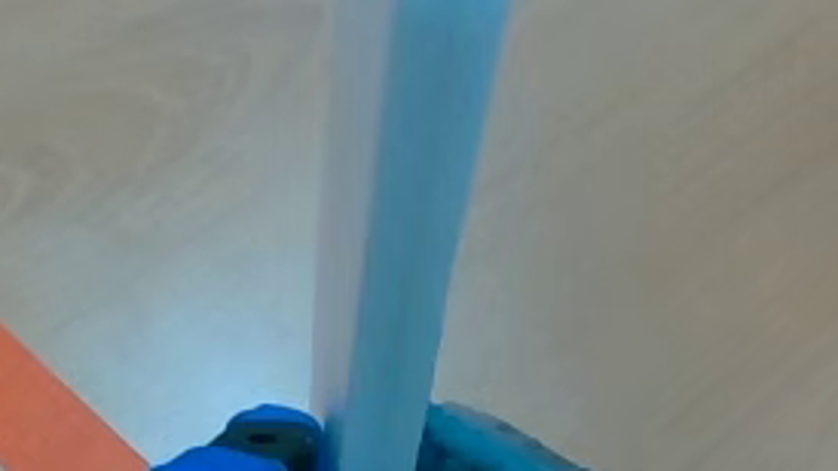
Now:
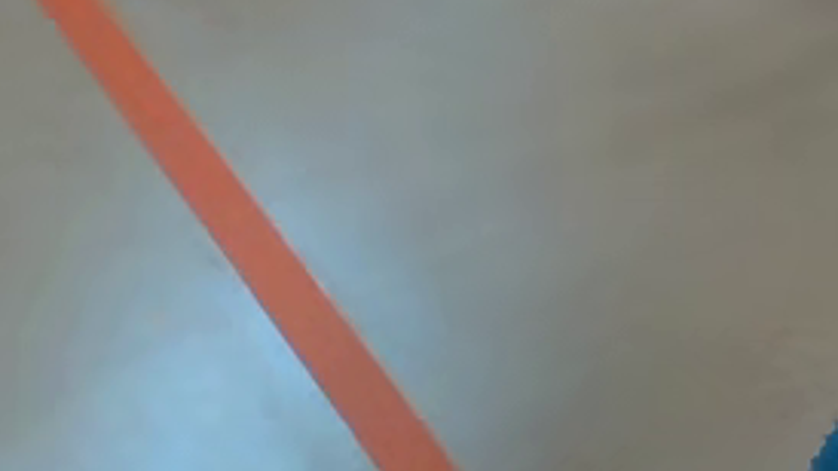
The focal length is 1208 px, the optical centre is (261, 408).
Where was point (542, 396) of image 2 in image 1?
out of view
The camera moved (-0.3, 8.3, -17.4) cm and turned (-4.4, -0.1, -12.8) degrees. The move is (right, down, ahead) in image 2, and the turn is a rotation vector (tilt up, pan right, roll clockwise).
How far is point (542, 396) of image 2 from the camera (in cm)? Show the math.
In image 1: out of view, so can't triangulate
Depth ~ 35.0 cm
